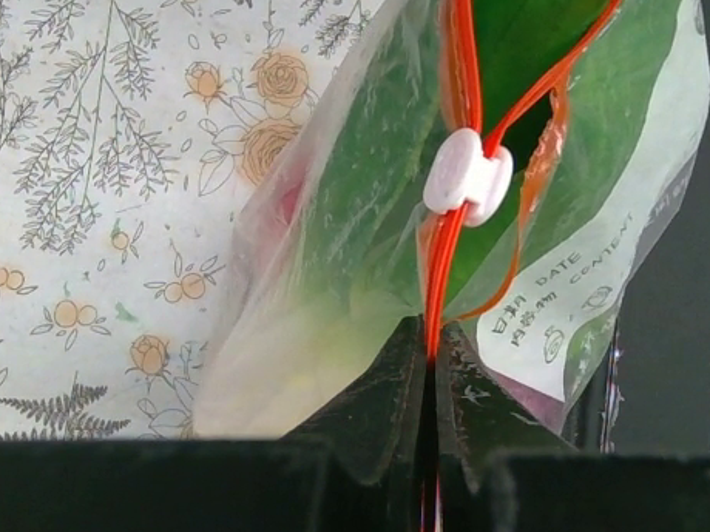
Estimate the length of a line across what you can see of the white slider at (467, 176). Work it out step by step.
Actual span ≈ 1.5 cm
Edges: (432, 162), (506, 193)
Span in pixels = √((506 - 432)² + (193 - 162)²) = 80 px
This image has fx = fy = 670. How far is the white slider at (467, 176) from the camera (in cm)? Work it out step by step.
Distance = focal length × actual span / span in pixels = 670 × 1.5 / 80 = 12.6 cm
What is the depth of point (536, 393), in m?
0.180
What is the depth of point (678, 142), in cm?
16.5
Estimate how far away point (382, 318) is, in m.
0.154
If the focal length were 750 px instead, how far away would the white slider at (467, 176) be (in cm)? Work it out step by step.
Distance = focal length × actual span / span in pixels = 750 × 1.5 / 80 = 14.1 cm
